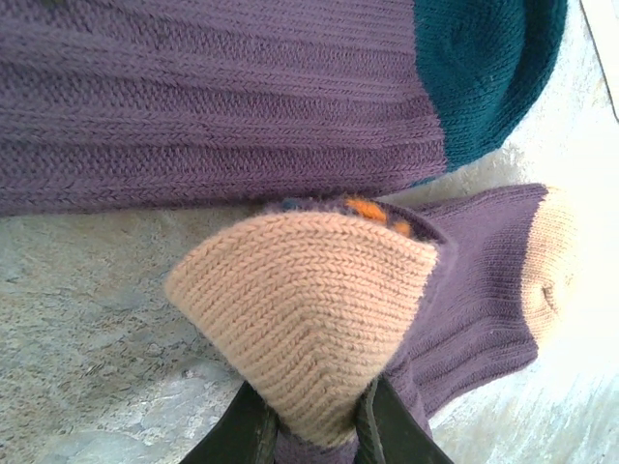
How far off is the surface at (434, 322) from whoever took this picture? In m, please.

0.139 m

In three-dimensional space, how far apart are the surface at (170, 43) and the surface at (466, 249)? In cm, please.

11.2 cm

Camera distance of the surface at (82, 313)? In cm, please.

8.2 cm

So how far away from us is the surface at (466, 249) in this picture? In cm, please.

13.4 cm

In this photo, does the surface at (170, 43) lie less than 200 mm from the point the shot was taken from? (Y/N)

Y

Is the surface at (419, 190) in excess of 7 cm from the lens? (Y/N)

Y

